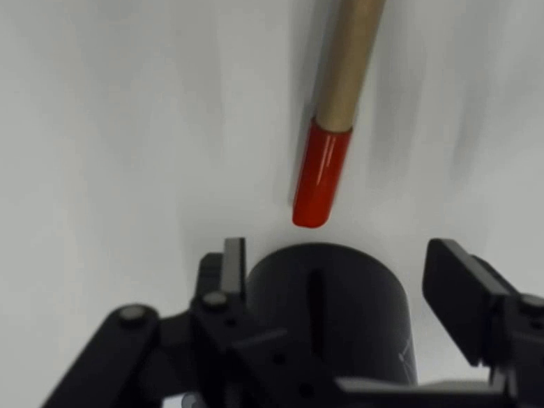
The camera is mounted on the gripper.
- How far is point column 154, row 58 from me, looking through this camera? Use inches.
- ~8.0 in
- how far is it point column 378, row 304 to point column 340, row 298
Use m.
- ~0.017 m
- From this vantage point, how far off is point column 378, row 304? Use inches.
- ~8.7 in
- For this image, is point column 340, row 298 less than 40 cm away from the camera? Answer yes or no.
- yes
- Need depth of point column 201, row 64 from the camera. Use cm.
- ~20.2 cm
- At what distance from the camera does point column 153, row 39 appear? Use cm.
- ~19.9 cm
